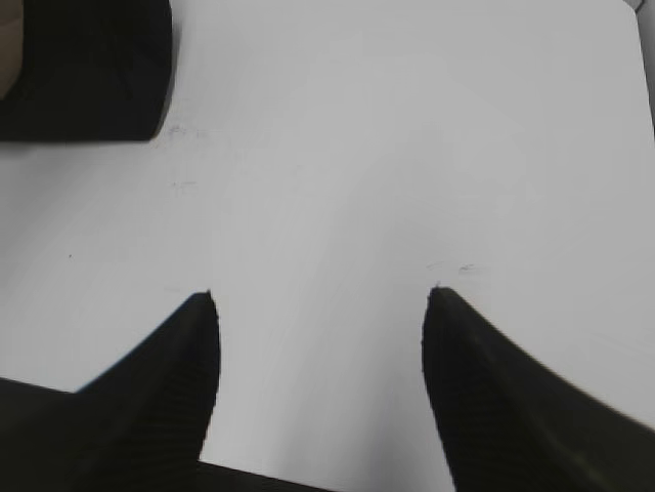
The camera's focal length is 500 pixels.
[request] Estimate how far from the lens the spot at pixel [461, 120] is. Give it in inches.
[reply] 18.8 inches.
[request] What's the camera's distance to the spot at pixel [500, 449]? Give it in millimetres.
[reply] 78 millimetres.
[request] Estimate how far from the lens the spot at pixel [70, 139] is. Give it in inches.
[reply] 17.7 inches.
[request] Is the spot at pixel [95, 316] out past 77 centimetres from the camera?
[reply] No.
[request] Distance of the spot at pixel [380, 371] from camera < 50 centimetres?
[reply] Yes.
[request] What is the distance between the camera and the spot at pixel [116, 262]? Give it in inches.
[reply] 16.0 inches.
